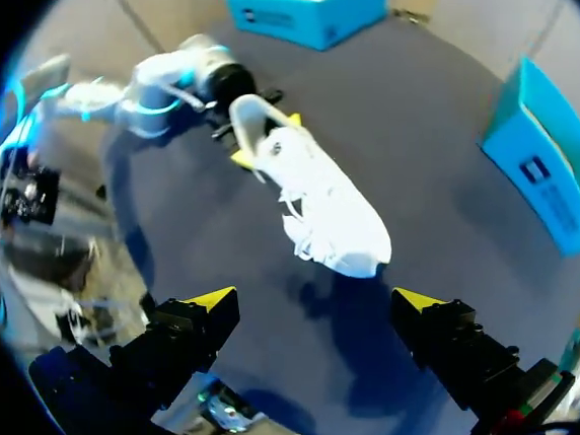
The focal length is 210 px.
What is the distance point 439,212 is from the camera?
27.0cm

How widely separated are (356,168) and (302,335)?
26.8 cm

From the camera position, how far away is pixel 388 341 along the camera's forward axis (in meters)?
0.254

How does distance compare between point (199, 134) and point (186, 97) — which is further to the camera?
point (199, 134)

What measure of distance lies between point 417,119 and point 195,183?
43.0 centimetres

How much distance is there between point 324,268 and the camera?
29.7 centimetres

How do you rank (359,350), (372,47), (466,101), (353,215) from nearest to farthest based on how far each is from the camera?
(353,215) < (359,350) < (466,101) < (372,47)

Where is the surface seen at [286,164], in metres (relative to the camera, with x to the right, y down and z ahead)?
(-0.005, -0.059, 0.233)

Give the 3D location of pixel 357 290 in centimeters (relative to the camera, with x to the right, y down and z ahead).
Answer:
(9.4, 10.5, 28.1)

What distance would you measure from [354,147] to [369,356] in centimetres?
33.2

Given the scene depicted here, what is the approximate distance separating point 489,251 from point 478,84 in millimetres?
403

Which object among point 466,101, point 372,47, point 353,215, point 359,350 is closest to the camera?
point 353,215

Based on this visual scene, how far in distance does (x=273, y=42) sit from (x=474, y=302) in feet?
2.400

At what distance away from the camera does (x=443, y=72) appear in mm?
307

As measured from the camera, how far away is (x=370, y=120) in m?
0.324

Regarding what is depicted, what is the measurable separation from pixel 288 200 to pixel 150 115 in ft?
1.153

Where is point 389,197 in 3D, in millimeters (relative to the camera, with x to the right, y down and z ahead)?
(149, -30, 294)

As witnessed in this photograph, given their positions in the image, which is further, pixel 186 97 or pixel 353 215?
pixel 186 97

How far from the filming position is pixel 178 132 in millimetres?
423

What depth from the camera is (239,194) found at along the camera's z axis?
1.148 feet

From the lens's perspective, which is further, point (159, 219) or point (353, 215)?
point (159, 219)

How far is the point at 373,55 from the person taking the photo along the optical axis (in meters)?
0.353

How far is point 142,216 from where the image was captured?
402 millimetres
